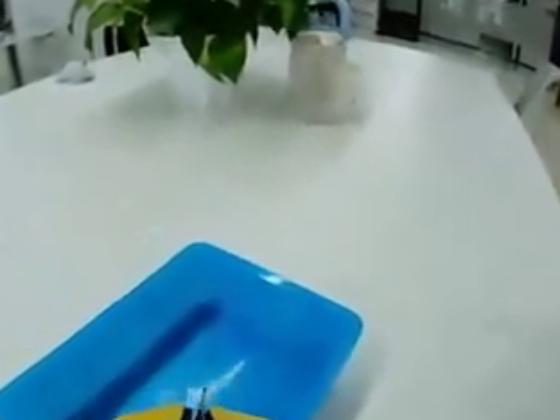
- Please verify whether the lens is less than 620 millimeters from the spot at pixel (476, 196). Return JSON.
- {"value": true}
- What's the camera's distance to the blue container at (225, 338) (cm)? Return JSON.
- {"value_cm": 24.4}
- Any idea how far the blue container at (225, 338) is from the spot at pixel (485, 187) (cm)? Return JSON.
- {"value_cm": 40.5}
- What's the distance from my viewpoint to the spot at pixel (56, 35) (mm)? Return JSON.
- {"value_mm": 2188}
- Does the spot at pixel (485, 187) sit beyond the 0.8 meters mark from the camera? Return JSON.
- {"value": false}
